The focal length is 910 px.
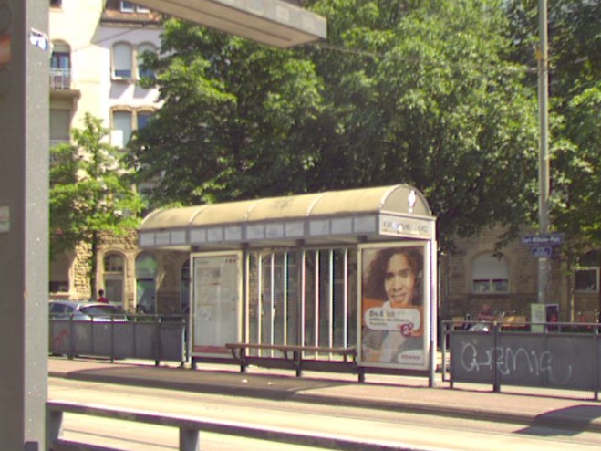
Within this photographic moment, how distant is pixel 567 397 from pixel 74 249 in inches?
1252

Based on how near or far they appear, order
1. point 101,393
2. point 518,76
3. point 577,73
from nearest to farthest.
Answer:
point 101,393 < point 518,76 < point 577,73

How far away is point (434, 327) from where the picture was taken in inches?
526

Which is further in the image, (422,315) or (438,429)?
(422,315)

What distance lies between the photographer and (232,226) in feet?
47.0

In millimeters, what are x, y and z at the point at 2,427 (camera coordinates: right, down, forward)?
(-3447, 2273, 10324)

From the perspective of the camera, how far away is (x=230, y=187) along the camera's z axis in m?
28.7

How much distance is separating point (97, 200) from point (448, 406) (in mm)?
32568

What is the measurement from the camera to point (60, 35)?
3359mm

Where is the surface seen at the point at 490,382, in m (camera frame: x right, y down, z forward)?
(2.65, 2.14, 12.75)

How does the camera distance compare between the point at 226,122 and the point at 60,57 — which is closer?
the point at 60,57

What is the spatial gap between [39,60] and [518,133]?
2081cm

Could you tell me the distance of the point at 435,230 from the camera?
1347 cm

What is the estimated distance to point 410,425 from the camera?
1054 centimetres

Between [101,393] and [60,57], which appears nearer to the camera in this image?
[60,57]

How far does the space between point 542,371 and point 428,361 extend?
1.71 meters

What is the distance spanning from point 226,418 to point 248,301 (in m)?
4.98

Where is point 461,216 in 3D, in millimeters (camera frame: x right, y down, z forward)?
(4890, -248, 28041)

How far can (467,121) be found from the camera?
23.6 meters

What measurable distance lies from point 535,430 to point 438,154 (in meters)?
14.1

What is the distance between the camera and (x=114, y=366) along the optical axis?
713 inches

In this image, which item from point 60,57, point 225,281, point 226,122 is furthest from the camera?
point 226,122

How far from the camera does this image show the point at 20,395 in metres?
14.0
